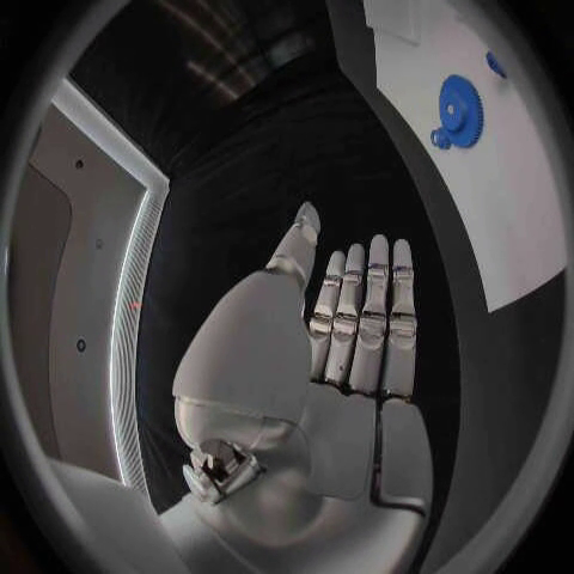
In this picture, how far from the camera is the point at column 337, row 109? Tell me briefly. It's about 82.3 cm away.
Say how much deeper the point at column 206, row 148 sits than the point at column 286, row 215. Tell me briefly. The point at column 206, row 148 is 47.5 cm farther back.
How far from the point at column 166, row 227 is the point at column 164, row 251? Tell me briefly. About 21.8 cm, straight-line.
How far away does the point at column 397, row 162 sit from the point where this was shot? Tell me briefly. 62.8 cm, roughly.
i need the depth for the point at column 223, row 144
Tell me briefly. I'd say 117.2 cm.
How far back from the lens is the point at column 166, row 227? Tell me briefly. Roughly 121.6 cm from the viewpoint.
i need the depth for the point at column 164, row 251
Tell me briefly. 114.2 cm.
